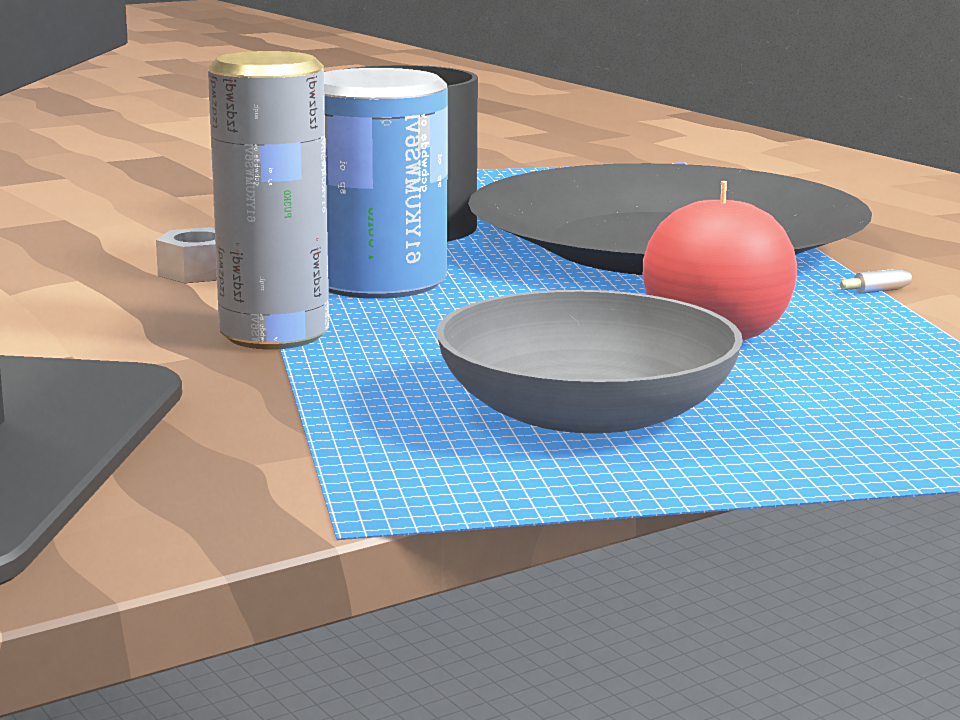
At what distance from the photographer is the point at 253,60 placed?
77.9 centimetres

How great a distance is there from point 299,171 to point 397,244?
0.108 metres

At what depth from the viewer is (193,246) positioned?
2.992 feet

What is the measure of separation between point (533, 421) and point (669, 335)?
4.11 inches

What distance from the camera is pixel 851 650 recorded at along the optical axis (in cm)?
219.5

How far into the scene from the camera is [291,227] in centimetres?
78.7

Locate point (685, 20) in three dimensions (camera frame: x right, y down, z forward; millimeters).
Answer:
(476, -787, 3952)

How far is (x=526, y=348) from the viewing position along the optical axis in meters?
0.767

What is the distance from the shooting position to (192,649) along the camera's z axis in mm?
574

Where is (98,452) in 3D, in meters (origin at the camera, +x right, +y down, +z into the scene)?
(-0.146, 0.036, 0.655)

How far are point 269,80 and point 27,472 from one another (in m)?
0.223

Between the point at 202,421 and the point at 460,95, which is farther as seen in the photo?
the point at 460,95

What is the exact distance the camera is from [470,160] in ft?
3.299

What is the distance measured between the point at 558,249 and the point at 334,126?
0.145 meters

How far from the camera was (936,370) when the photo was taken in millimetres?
785

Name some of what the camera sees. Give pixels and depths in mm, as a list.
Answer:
- plate (646, 200): 1072 mm
- bowl (588, 351): 771 mm

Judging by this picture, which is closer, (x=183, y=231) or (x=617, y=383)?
(x=617, y=383)
